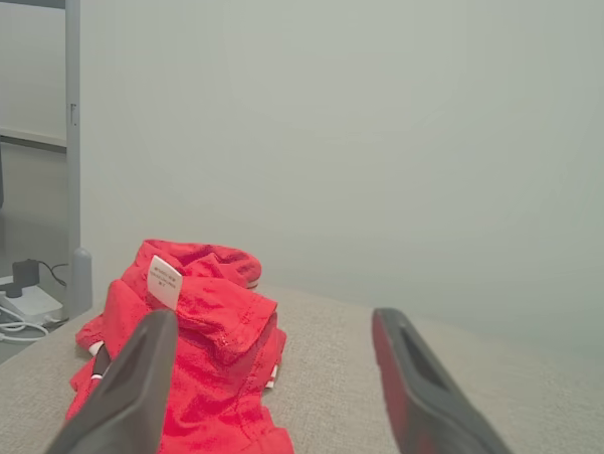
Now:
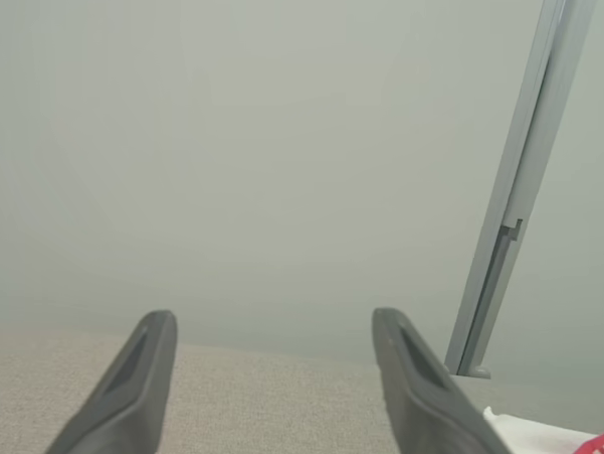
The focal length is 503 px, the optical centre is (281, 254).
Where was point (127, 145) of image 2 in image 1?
[314, 125]
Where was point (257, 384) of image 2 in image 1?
[436, 346]
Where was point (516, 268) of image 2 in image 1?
out of view
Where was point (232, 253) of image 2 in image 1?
[401, 232]
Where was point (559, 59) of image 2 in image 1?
out of view
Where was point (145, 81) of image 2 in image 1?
[337, 65]
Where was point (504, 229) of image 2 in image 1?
out of view
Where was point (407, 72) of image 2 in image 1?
out of view
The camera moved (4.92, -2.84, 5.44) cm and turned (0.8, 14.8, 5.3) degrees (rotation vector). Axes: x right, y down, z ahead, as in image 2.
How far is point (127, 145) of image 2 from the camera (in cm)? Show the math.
In image 1: (314, 125)
Lens distortion: small
With the camera's turn undone = (314, 125) rotated by (-0.8, -14.8, -5.3) degrees = (171, 134)
Disparity in x = 171 − 127 = 44 px
Pixels from centre = 171 − 281 = -110 px
Depth = (focal length × move right − pixels from centre × move ahead) ÷ disparity = (503 × 4.92 − (-110) × 5.44) ÷ 44 = (2474.76 − (-598.4)) ÷ 44 = 3073.16 ÷ 44 = 69.8 cm
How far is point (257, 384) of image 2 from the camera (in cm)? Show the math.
In image 1: (436, 346)
Lens distortion: small
With the camera's turn undone = (436, 346) rotated by (-0.8, -14.8, -5.3) degrees = (310, 341)
Disparity in x = 310 − 257 = 53 px
Pixels from centre = 310 − 281 = 29 px
Depth = (focal length × move right − pixels from centre × move ahead) ÷ disparity = (503 × 4.92 − 29 × 5.44) ÷ 53 = (2474.76 − 157.76) ÷ 53 = 2317 ÷ 53 = 43.7 cm
